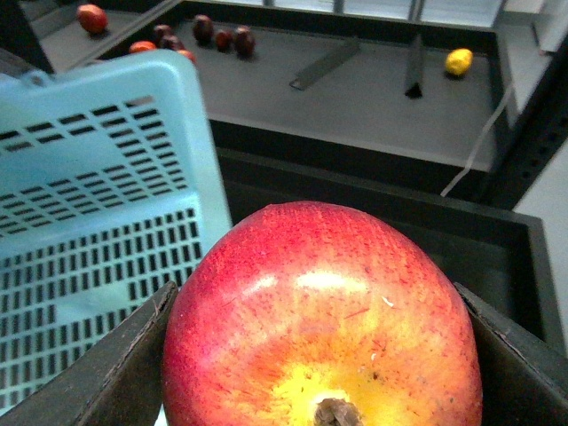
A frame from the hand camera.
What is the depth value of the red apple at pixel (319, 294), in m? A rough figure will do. Looks like 0.07 metres.
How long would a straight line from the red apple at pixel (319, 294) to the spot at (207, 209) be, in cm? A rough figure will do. Estimated: 18 centimetres.
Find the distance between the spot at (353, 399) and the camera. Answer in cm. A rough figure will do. 7 centimetres.
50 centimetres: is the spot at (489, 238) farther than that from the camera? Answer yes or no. yes
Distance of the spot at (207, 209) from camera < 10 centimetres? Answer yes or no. no
